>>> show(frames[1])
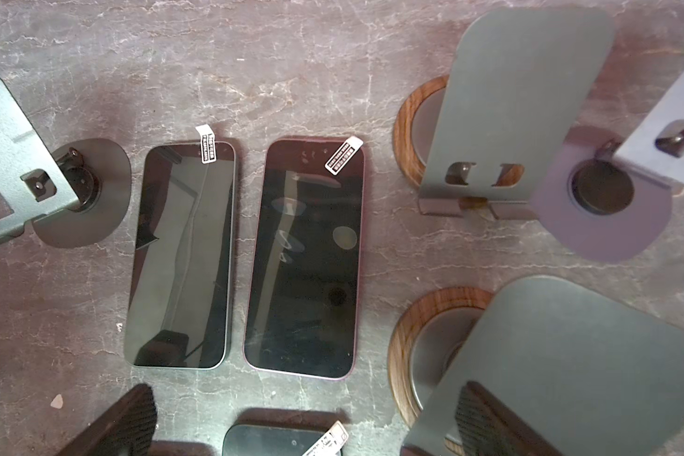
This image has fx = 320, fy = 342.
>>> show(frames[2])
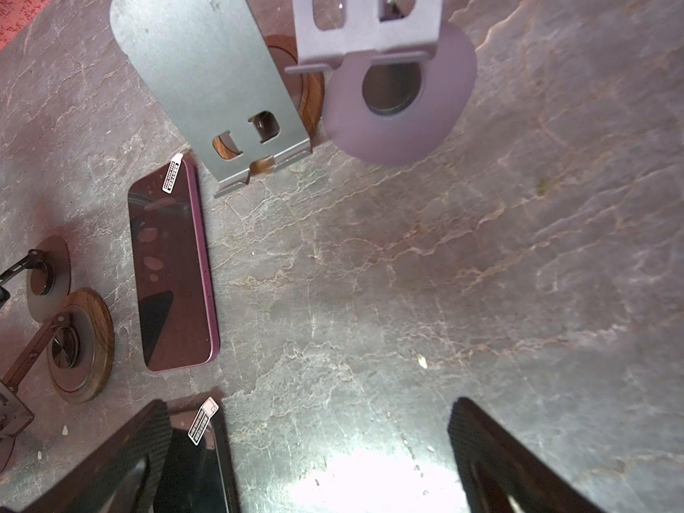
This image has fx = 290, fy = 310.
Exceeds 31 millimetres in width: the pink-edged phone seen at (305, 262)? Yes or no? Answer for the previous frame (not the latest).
Yes
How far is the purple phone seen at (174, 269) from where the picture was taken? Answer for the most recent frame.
221 millimetres
